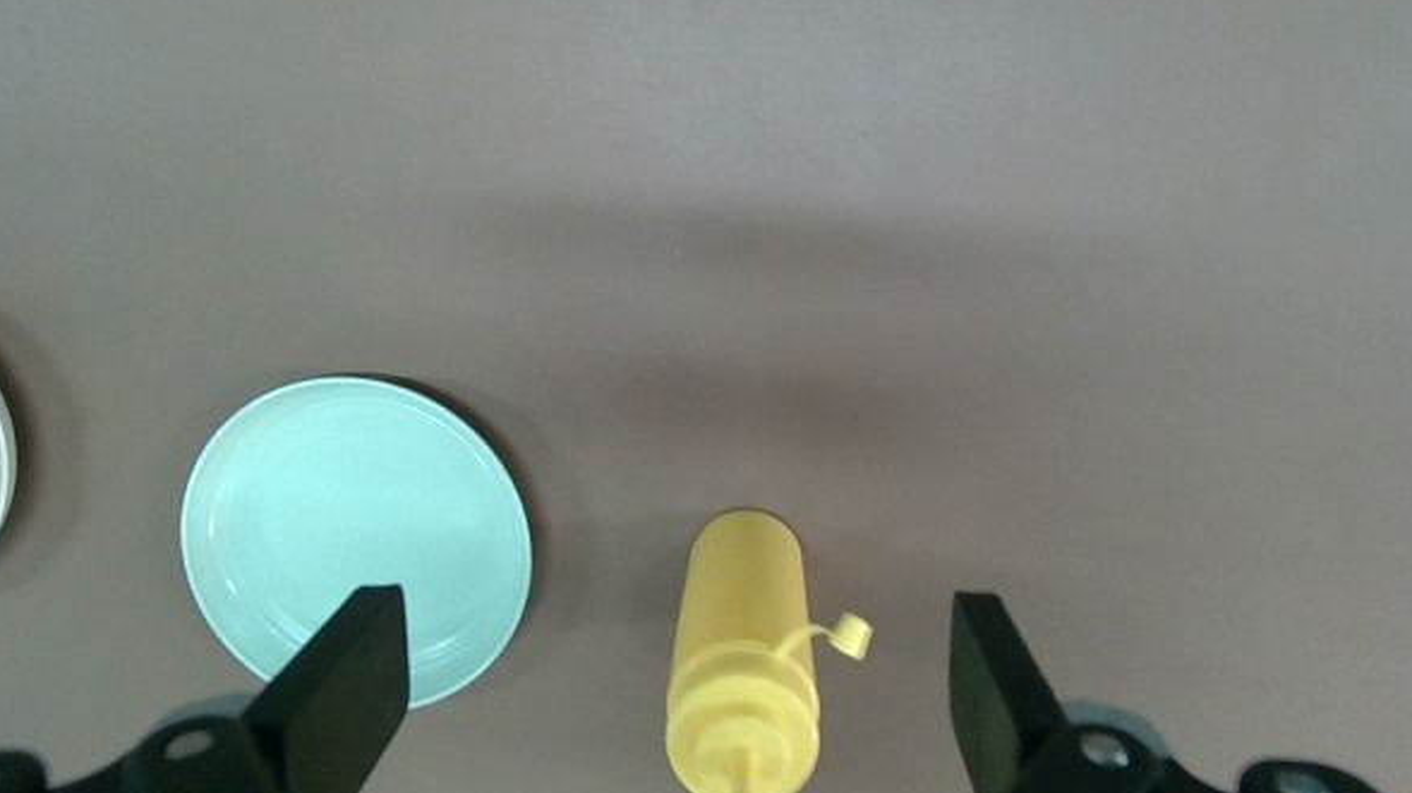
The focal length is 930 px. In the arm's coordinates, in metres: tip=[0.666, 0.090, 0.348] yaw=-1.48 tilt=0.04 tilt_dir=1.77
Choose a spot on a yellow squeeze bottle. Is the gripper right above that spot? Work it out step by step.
Yellow squeeze bottle: at (739, 734)
Where the gripper would land: (751, 309)
Gap right in the image ≈ -0.001 m
Gap up in the image ≈ -0.142 m
Image right, in the arm's axes = (cos(yaw), sin(yaw)) = (cos(-1.48), sin(-1.48)) = (0.091, -0.996)
Image up, in the arm's axes = (-sin(yaw), cos(yaw)) = (0.996, 0.091)
Move = gap right × image right + gap up × image up = -0.001 × (0.091, -0.996) + (-0.142) × (0.996, 0.091) = (-0.142, -0.012) m
Goal = tip + move = (0.666, 0.090) + (-0.142, -0.012) = (0.524, 0.078) m
Length of the move = √((-0.142)² + (-0.012)²) = 0.143 m
Lined up (within 0.02 m)? 0.143 ≥ 0.02, so no
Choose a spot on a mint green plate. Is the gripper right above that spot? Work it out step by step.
Mint green plate: at (341, 482)
Where the gripper would land: (751, 309)
Gap right in the image ≈ -0.234 m
Gap up in the image ≈ -0.097 m
Image right, in the arm's axes = (cos(yaw), sin(yaw)) = (cos(-1.48), sin(-1.48)) = (0.091, -0.996)
Image up, in the arm's axes = (-sin(yaw), cos(yaw)) = (0.996, 0.091)
Move = gap right × image right + gap up × image up = -0.234 × (0.091, -0.996) + (-0.097) × (0.996, 0.091) = (-0.118, 0.224) m
Goal = tip + move = (0.666, 0.090) + (-0.118, 0.224) = (0.548, 0.314) m
Length of the move = √((-0.118)² + 0.224²) = 0.253 m
Lined up (within 0.02 m)? 0.253 ≥ 0.02, so no
